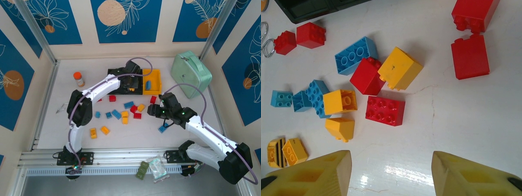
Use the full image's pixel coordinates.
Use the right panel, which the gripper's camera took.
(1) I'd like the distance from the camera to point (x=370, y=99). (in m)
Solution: roughly 0.226 m
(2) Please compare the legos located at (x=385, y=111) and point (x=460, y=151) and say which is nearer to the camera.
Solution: point (x=460, y=151)
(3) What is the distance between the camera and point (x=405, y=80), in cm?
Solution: roughly 20.5 cm
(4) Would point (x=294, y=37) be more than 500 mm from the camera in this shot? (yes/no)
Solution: no
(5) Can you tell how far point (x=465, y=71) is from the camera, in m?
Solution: roughly 0.175 m
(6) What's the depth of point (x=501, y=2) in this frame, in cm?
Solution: roughly 17.5 cm
